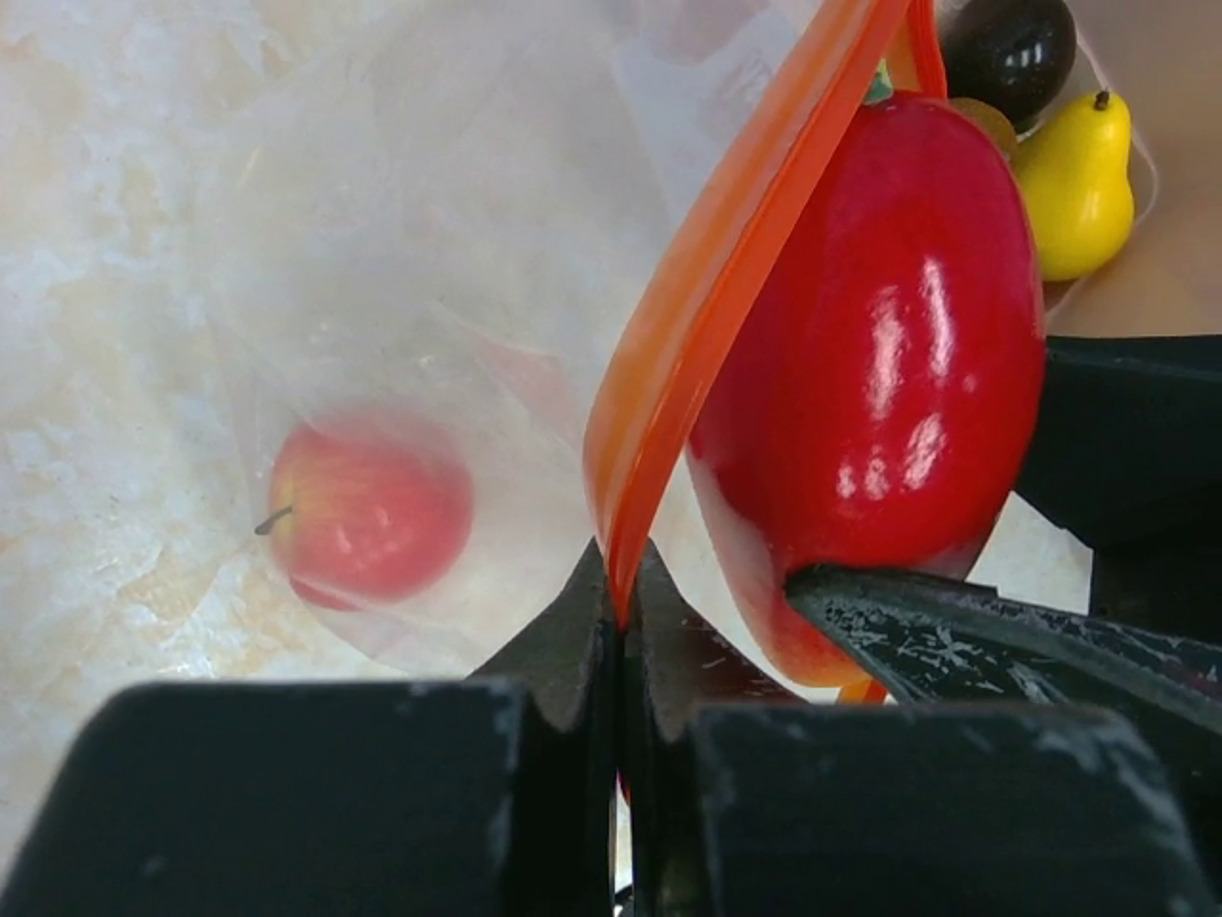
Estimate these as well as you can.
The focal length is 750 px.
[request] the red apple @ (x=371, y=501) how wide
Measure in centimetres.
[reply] Roughly 8.8 centimetres.
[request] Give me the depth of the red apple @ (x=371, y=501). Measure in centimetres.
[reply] Roughly 32.2 centimetres.
